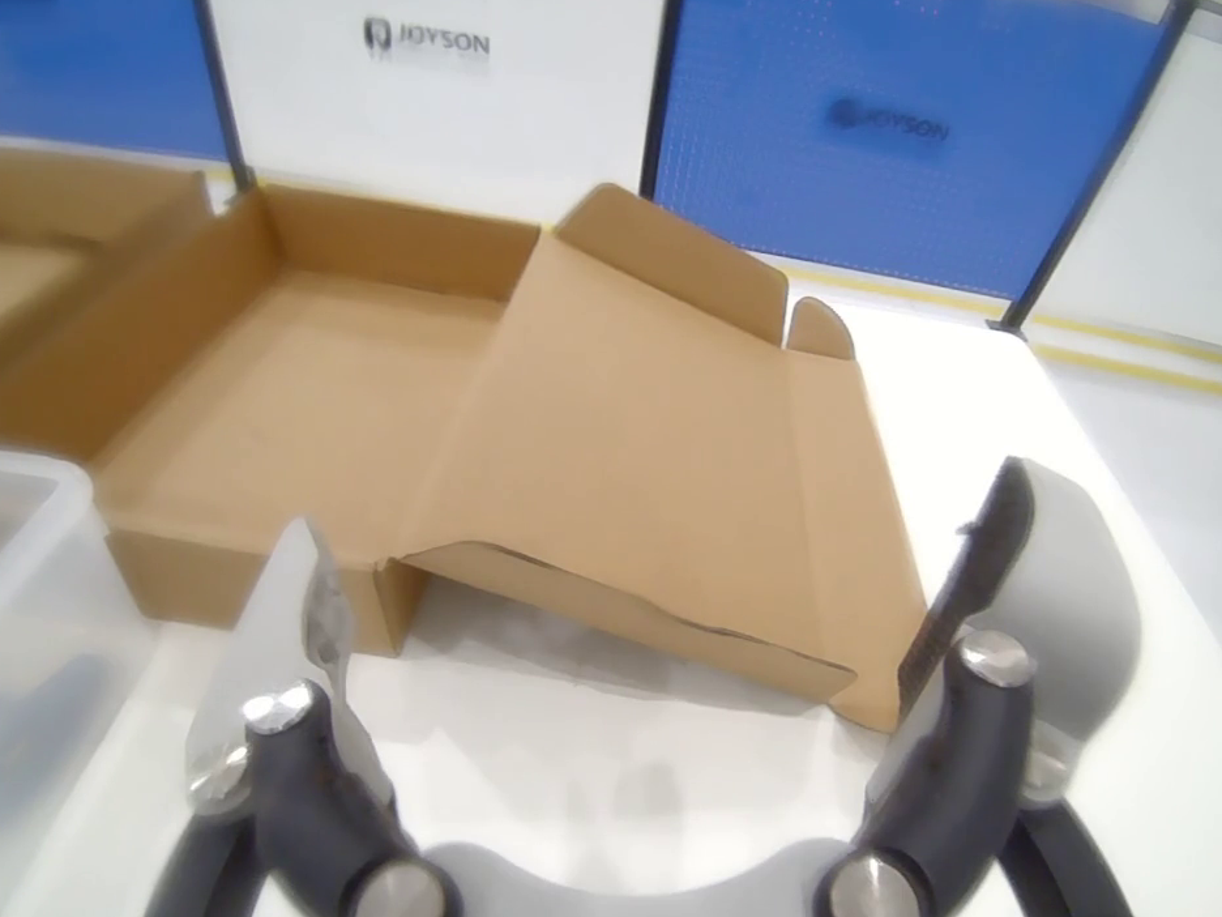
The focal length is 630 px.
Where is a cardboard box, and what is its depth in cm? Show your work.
Location: (592, 422)
Edge pixels: (34, 348), (887, 479)
Apparent size = sqrt((887 - 34)**2 + (479 - 348)**2) = 863 px
Physical size ~ 48.6 cm
Distance = focal length * physical size / apparent size = 630 * 48.6 / 863 = 35.5 cm
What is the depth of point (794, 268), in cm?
246.0
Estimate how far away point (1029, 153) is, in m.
2.11
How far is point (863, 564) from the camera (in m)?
0.36
